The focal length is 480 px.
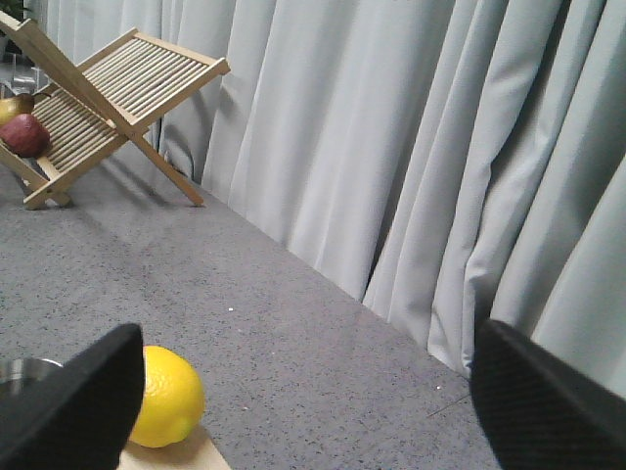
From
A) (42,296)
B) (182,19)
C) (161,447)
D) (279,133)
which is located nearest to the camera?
(161,447)

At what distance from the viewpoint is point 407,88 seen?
24.94 inches

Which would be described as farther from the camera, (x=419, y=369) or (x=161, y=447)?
(x=419, y=369)

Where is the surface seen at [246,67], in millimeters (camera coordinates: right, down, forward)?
(-125, -283, 864)

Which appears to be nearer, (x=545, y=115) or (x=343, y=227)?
(x=545, y=115)

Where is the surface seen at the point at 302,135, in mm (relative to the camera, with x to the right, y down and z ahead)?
(-23, -147, 792)

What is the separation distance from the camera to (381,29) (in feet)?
2.094

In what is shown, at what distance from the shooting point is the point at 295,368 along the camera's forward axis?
20.71 inches

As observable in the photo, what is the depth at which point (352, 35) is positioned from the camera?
28.55 inches

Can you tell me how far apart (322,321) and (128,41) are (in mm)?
826

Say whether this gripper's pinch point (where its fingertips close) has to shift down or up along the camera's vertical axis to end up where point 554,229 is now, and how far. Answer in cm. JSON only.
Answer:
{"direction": "up", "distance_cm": 2.7}

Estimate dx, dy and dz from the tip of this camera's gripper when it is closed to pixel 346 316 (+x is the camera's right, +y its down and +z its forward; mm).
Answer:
(41, 94, 536)

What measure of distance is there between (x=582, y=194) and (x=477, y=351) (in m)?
0.440

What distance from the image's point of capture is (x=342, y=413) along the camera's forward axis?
477mm

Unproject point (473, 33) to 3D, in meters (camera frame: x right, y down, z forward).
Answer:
(0.172, -0.208, 0.526)

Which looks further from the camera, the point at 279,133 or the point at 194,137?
the point at 194,137

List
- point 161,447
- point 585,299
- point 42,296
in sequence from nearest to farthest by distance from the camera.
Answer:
1. point 161,447
2. point 585,299
3. point 42,296

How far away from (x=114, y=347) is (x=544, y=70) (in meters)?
0.530

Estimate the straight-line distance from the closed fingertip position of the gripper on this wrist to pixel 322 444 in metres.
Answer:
0.357

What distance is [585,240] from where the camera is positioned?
1.531 feet

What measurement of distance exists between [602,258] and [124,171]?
871 mm

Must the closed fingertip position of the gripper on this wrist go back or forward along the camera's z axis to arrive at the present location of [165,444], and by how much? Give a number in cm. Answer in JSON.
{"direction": "forward", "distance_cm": 22.1}

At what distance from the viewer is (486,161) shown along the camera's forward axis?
1.714ft

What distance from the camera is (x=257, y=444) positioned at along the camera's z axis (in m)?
0.415

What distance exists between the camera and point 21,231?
0.671 meters

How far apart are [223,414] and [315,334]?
18.3 centimetres
